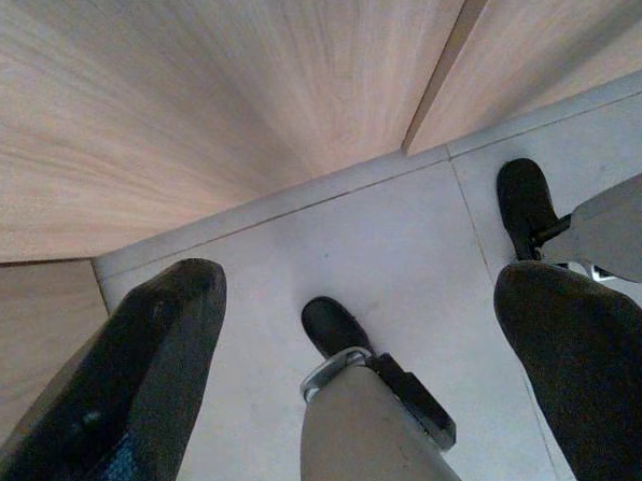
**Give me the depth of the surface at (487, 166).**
64.0 cm

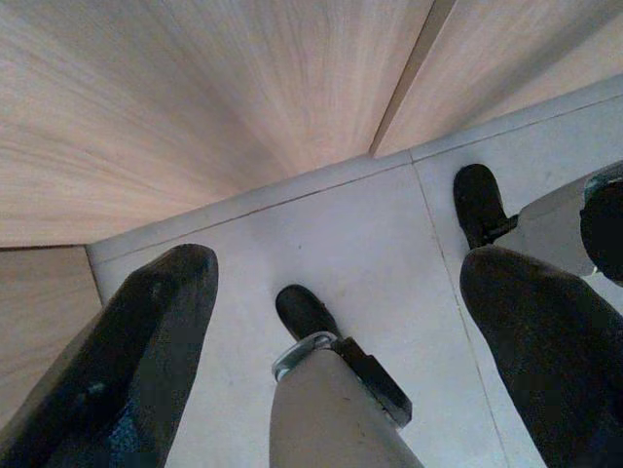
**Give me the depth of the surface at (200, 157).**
36.3 cm

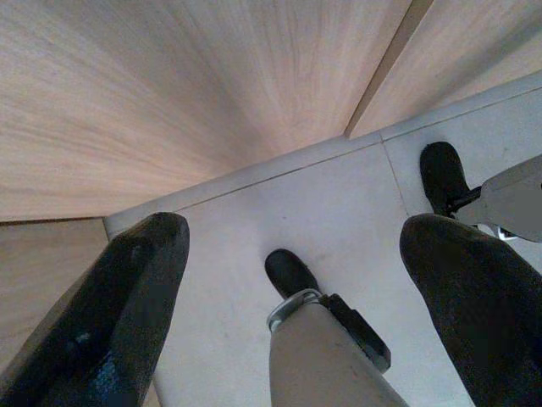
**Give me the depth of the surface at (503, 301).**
6.3 cm

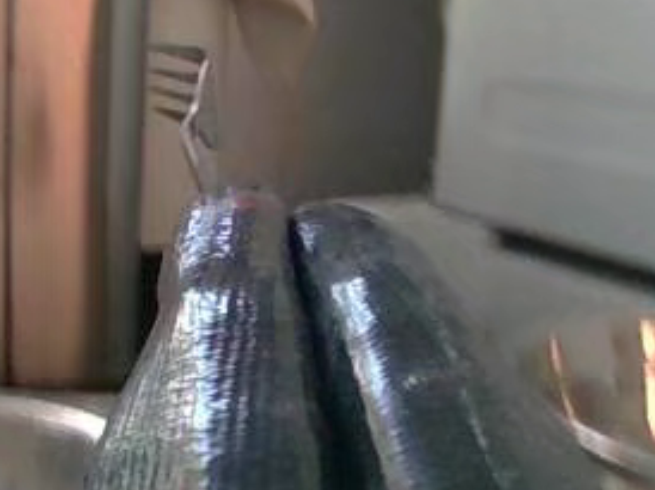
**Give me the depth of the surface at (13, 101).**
32.8 cm

